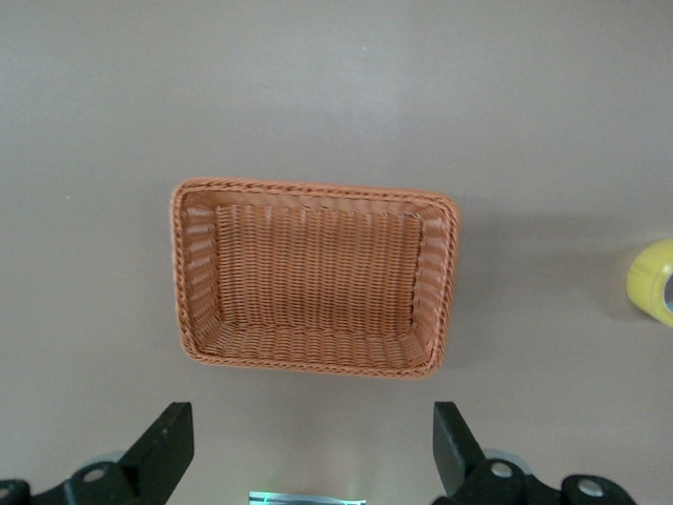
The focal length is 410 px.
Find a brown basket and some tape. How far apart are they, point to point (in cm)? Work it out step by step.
Brown basket: pixel (313, 278), depth ≈ 55.9 cm
Tape: pixel (650, 273), depth ≈ 51.6 cm
Difference across the image ≈ 43.3 cm
Depth difference = 55.9 − 51.6 = 4.3 cm
Straight-line distance = √(difference across the image² + depth difference²) = √(43.3² + 4.3²) = 43.5 cm
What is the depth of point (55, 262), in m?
0.57
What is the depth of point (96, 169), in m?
0.54
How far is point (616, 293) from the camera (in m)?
0.56
